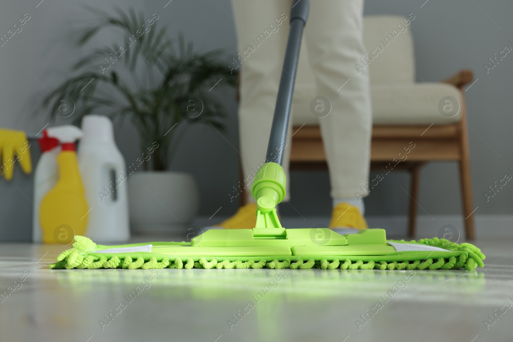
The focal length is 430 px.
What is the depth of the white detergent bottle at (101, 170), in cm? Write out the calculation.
Endpoints: (97, 115), (109, 241)
True size ≈ 36.6 cm
Size in pixels = √((109 − 97)² + (241 − 115)²) = 127 px
Distance from the camera = focal length × true size ÷ size in pixels = 430 × 36.6 ÷ 127 = 123.9 cm
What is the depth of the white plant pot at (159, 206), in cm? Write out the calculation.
Endpoints: (128, 201), (199, 201)
True size ≈ 26.2 cm
Size in pixels = 199 − 128 = 71 px
Distance from the camera = focal length × true size ÷ size in pixels = 430 × 26.2 ÷ 71 = 158.7 cm
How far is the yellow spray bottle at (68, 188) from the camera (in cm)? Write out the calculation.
Endpoints: (63, 126), (63, 244)
True size ≈ 32.3 cm
Size in pixels = 244 − 126 = 118 px
Distance from the camera = focal length × true size ÷ size in pixels = 430 × 32.3 ÷ 118 = 117.7 cm
